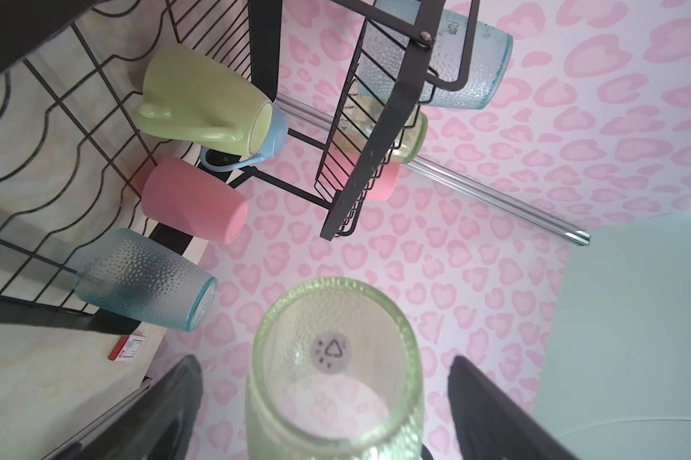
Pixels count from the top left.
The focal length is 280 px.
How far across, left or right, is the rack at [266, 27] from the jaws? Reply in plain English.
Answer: Estimate: 8.4 centimeters to the left.
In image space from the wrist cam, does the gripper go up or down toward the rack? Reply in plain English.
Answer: Should be up.
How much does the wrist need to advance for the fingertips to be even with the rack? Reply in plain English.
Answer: It's 41.9 centimeters.
